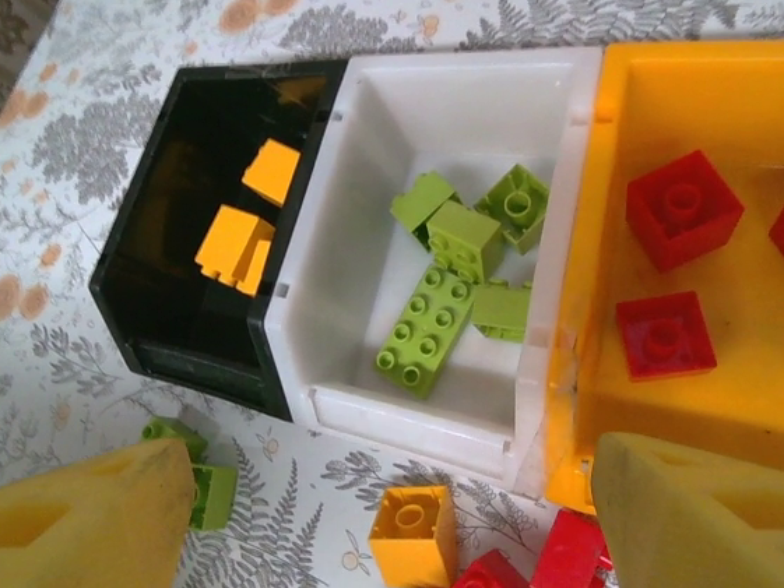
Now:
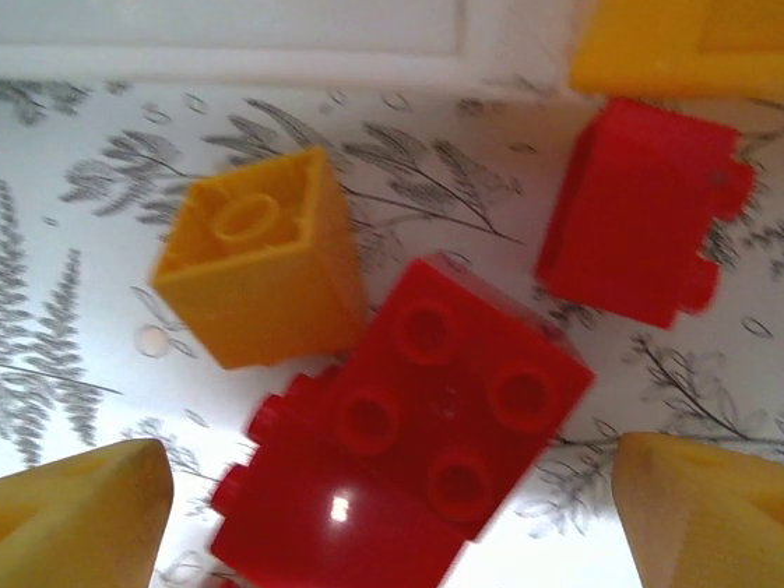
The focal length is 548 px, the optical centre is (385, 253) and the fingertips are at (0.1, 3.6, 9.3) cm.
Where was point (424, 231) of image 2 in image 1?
[489, 535]
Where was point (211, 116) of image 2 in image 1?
[398, 454]
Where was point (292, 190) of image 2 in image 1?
[431, 506]
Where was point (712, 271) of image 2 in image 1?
out of view
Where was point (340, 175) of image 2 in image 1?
[454, 498]
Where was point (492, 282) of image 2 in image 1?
[519, 571]
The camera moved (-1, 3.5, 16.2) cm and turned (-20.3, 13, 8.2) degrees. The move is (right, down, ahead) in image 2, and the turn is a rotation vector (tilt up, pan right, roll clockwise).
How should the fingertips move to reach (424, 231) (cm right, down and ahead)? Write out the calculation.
Match in image 1: (489, 535)
Lens distortion: small
Corrected for the turn = (489, 535) rotated by (20.3, -13, -8.2) degrees = (380, 310)
Parallax in y = 310 − 231 = 79 px
Pixels from centre = 310 − 253 = 57 px
Depth = (focal length × move down − pixels from centre × move ahead) / parallax = (548 × 3.5 − 57 × 16.2) / 79 = (1918 − 923.4) / 79 = 994.6 / 79 = 12.6 cm
Right of the camera = (x − centre x) × depth / focal length = (424 − 385) × 12.6 / 548 = 0.9 cm
Down from the camera = (y − centre y) × depth / focal length = (231 − 253) × 12.6 / 548 = -0.5 cm
From the fingertips = (right, down, depth) − fingertips = (0.9, -0.5, 12.6) − (0.1, 3.6, 9.3) = (0.8, -4.1, 3.3) cm
Between the fingers? no
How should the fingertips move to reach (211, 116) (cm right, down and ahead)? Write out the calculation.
Match in image 1: (398, 454)
Lens distortion: small
Corrected for the turn = (398, 454) rotated by (20.3, -13, -8.2) degrees = (288, 258)
Parallax in y = 258 − 116 = 142 px
Pixels from centre = 258 − 253 = 5 px
Depth = (focal length × move down − pixels from centre × move ahead) / parallax = (548 × 3.5 − 5 × 16.2) / 142 = (1918 − 81) / 142 = 1837 / 142 = 12.9 cm
Right of the camera = (x − centre x) × depth / focal length = (211 − 385) × 12.9 / 548 = -4.1 cm
Down from the camera = (y − centre y) × depth / focal length = (116 − 253) × 12.9 / 548 = -3.2 cm
From the fingertips = (right, down, depth) − fingertips = (-4.1, -3.2, 12.9) − (0.1, 3.6, 9.3) = (-4.2, -6.8, 3.6) cm
Between the fingers? no
